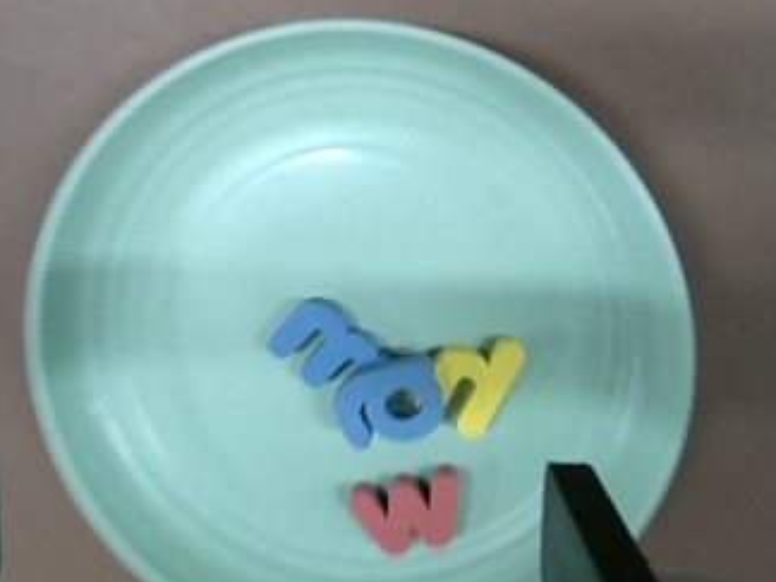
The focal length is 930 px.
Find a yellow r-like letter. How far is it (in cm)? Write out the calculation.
Position in the image: (480, 384)
Edge pixels: (478, 348), (489, 424)
Size in pixels = sqrt((489 - 478)^2 + (424 - 348)^2) = 77 px
Actual size: about 2.4 cm
Distance = focal length * actual size / size in pixels = 930 * 2.4 / 77 = 29.0 cm
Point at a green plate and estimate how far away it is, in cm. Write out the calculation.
Position in the image: (156, 197)
Edge pixels: (120, 557), (595, 125)
Size in pixels = sqrt((595 - 120)^2 + (557 - 125)^2) = 642 px
Actual size: about 19.9 cm
Distance = focal length * actual size / size in pixels = 930 * 19.9 / 642 = 28.8 cm
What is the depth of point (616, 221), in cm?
26.8
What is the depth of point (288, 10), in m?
0.294
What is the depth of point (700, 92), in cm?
27.8
